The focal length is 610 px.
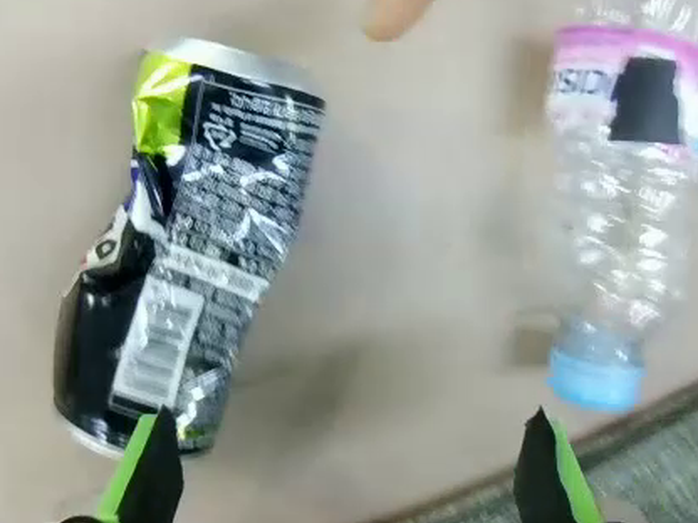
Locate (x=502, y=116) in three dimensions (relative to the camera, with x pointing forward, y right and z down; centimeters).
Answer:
(19.9, 5.2, -4.9)

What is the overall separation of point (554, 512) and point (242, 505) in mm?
137

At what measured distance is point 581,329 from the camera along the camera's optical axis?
187mm

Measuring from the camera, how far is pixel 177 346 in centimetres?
14.9

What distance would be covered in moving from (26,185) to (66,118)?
0.026 m

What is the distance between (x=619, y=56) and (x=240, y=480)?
189 mm

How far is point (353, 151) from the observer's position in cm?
19.4

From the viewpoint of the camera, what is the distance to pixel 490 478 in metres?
0.226

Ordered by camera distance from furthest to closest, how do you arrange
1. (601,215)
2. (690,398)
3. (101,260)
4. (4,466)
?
1. (690,398)
2. (4,466)
3. (601,215)
4. (101,260)

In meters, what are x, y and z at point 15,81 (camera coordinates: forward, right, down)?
(0.172, -0.107, -0.060)

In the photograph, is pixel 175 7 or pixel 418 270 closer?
pixel 175 7

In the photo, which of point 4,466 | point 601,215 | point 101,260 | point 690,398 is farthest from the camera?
point 690,398

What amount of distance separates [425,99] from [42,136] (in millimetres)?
125

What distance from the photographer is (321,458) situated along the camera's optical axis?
213mm

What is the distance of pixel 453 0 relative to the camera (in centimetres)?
18.9

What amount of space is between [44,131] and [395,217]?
118mm

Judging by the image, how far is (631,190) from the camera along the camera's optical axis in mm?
164

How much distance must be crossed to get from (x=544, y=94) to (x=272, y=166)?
10.6 cm

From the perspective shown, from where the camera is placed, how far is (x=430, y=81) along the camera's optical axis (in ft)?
0.634

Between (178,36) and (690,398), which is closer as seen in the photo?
(178,36)

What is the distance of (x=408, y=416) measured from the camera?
0.214 metres

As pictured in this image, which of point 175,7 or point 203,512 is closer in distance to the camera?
point 175,7

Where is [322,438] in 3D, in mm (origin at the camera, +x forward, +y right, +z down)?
(211, -9, 63)
